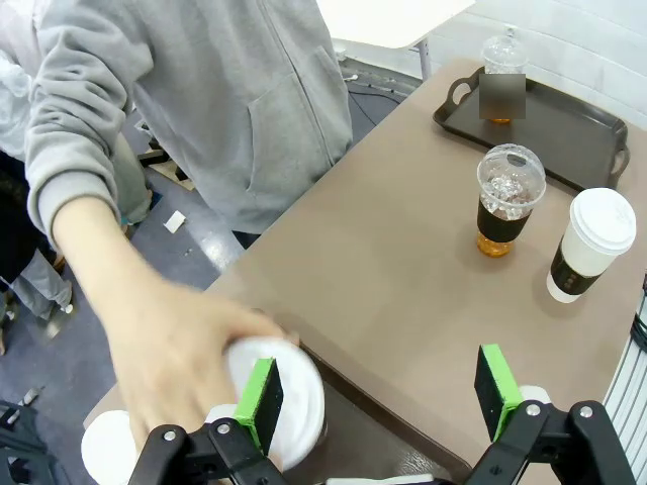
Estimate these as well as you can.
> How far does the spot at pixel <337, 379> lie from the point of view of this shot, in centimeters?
roughly 45.0 cm
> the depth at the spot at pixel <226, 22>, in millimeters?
roughly 431 mm
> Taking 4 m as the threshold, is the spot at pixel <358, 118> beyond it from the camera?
no
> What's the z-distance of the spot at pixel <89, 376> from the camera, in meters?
roughly 1.569 m
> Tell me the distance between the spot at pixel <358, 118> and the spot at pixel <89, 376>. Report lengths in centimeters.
roughly 221.4 cm
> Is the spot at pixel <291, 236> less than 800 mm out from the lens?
yes
